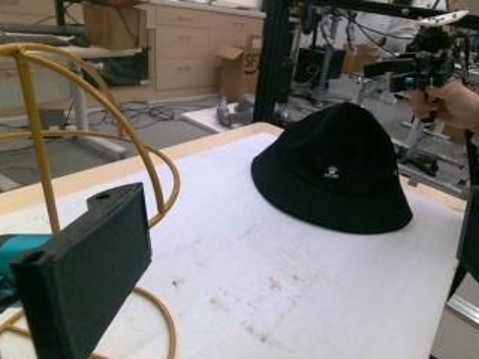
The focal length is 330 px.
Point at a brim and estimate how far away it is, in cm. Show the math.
Pixel: (377, 213)
Edge pixels: (251, 169), (407, 222)
Size in pixels = √((407 − 251)² + (222 − 169)²) = 165 px
Actual size ≈ 29.4 cm
Depth = focal length × actual size ÷ size in pixels = 330 × 29.4 ÷ 165 = 58.8 cm
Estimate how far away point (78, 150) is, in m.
1.962
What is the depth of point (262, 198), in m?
0.563
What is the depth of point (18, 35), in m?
1.407
